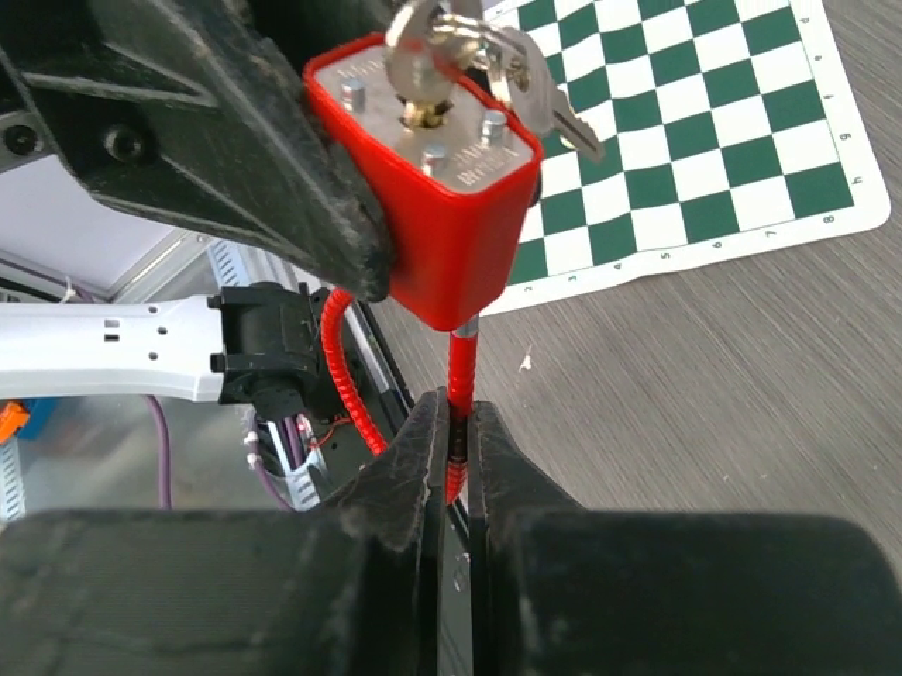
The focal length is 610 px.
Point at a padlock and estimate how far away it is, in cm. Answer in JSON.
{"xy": [448, 172], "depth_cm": 7.5}
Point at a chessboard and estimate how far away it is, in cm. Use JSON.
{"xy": [734, 175], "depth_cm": 45.7}
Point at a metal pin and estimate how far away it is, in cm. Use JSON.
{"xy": [354, 95], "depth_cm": 7.8}
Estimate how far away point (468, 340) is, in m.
0.120
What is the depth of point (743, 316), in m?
0.426
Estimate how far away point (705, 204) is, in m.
0.460
